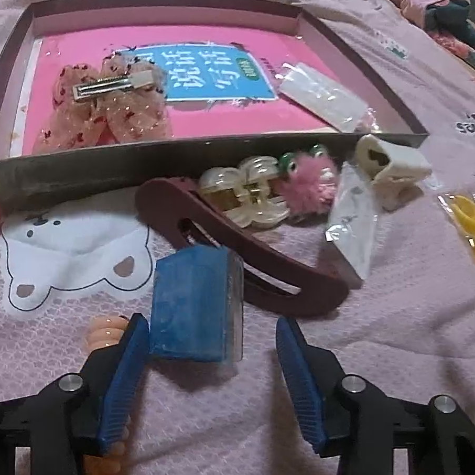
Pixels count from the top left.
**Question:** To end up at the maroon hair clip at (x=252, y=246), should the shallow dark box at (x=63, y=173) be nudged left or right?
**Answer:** Right.

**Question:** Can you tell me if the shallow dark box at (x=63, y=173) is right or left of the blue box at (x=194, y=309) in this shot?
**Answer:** Left.

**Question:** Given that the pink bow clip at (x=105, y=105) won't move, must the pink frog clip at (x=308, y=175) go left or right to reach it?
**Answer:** Left.

